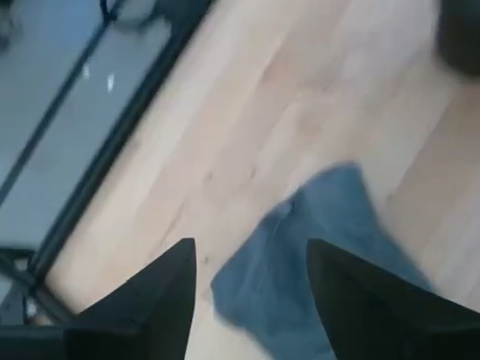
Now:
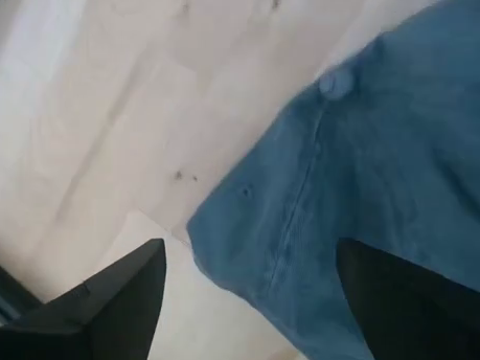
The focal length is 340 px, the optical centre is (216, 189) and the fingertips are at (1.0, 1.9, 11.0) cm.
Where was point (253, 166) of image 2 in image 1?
[244, 250]
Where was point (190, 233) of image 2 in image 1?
[212, 291]
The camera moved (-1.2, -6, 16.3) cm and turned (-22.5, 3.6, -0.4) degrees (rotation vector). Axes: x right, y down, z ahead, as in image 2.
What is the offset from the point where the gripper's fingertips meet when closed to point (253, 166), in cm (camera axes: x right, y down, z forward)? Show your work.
In image 1: (244, 250)
Lens distortion: small
With the camera's turn undone = (244, 250) rotated by (22.5, -3.6, 0.4) degrees = (222, 115)
Parallax in y = 115 - 166 = -51 px
Pixels from centre = 115 - 189 = -74 px
Depth = (focal length * move down - pixels from centre * move ahead) / parallax = (340 * (-6) - (-74) * 16.3) / (-51) = (-2040 - (-1206.2)) / (-51) = -833.8 / (-51) = 16.3 cm
Right of the camera = (x - centre x) * depth / focal length = (253 - 216) * 16.3 / 340 = 1.8 cm
Down from the camera = (y - centre y) * depth / focal length = (166 - 189) * 16.3 / 340 = -1.1 cm
Offset = (right, down, depth) - fingertips = (1.8, -1.1, 16.3) - (1.0, 1.9, 11.0) = (0.8, -3.0, 5.3) cm
If I closed now, would that point be between the fingertips? no
